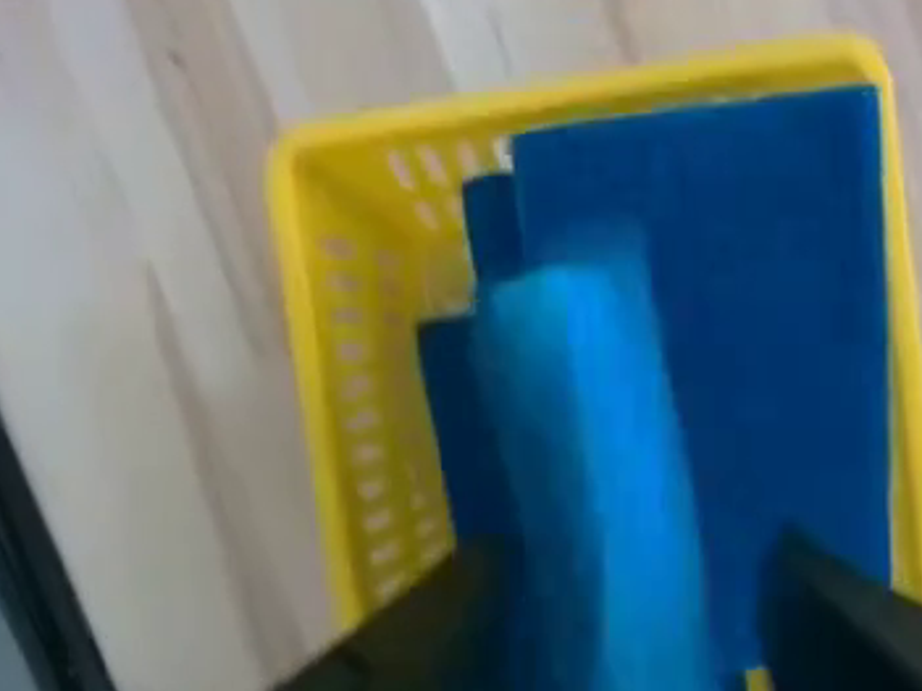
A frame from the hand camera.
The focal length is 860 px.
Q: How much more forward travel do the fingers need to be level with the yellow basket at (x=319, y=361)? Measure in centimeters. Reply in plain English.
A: The remaining forward travel before the fingers are even with the yellow basket at (x=319, y=361) is 6.1 centimeters.
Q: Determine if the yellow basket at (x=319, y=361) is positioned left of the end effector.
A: yes
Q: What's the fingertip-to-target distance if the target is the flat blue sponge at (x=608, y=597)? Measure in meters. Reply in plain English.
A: Measured at the fingertips, my distance to the flat blue sponge at (x=608, y=597) is 0.012 meters.
